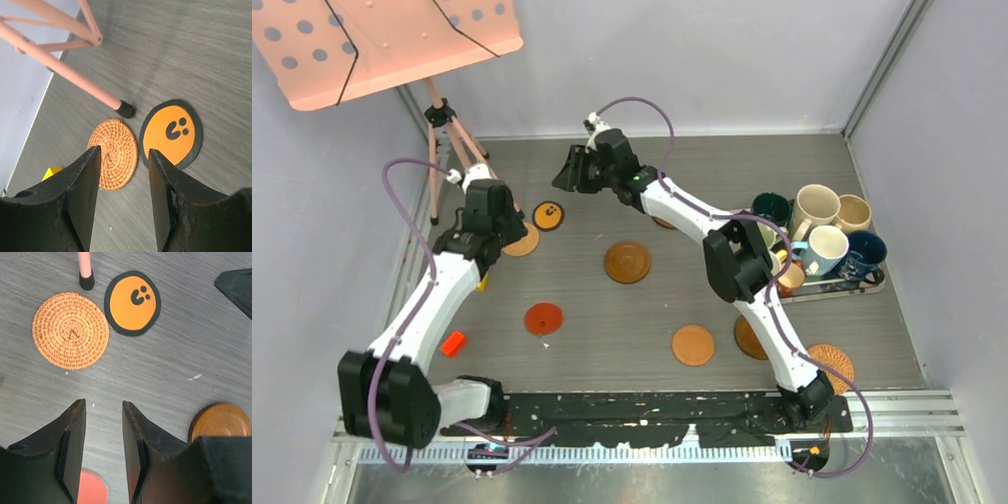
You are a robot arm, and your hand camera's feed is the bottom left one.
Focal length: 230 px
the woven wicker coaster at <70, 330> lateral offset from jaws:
left 0.04 meters
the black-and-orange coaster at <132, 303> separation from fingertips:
0.21 meters
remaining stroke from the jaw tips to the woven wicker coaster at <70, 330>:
0.16 meters
